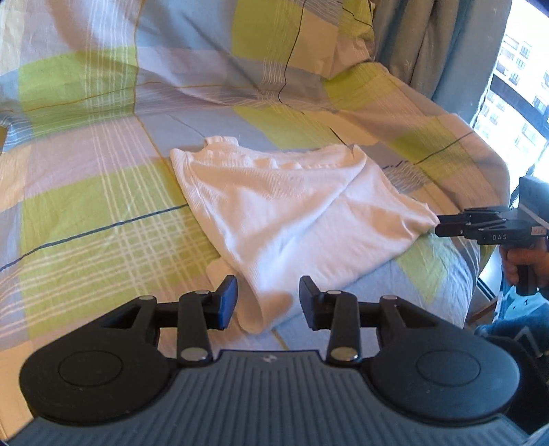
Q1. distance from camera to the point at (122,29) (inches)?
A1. ~8.4 in.

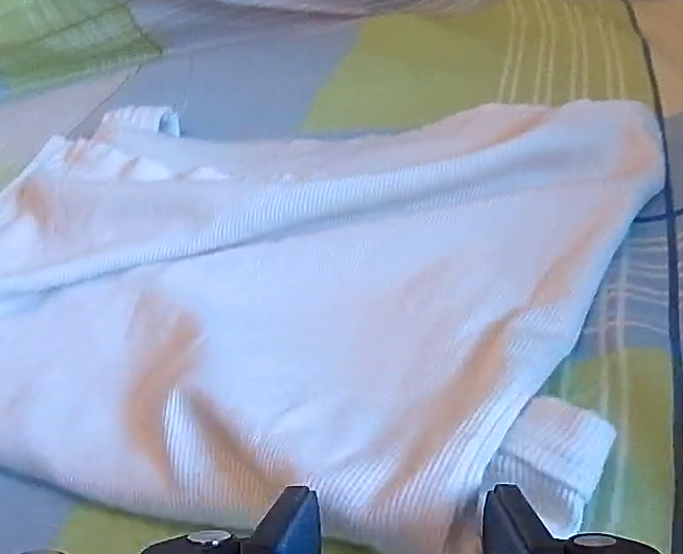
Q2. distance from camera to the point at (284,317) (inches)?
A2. ~10.1 in.

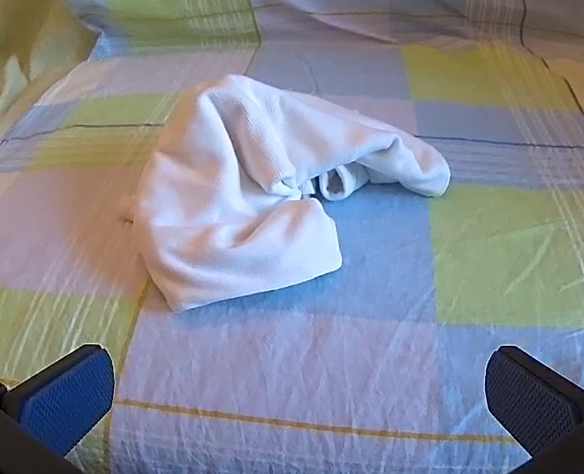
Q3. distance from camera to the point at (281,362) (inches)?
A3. ~12.4 in.

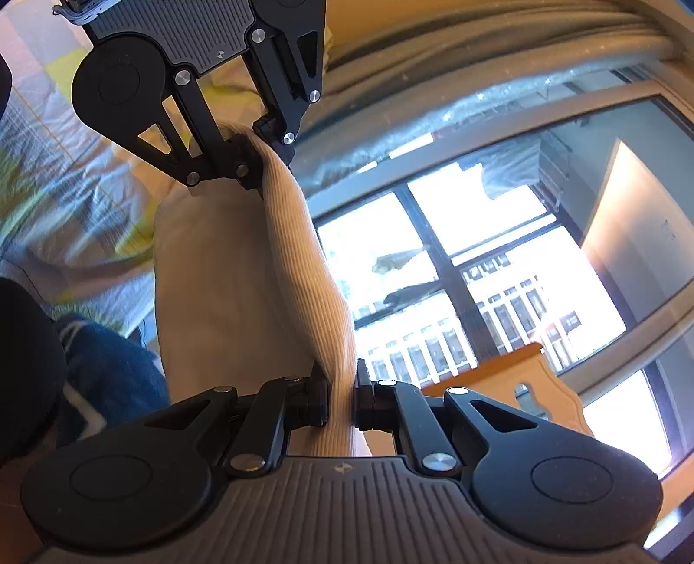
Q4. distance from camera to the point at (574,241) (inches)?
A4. ~82.3 in.

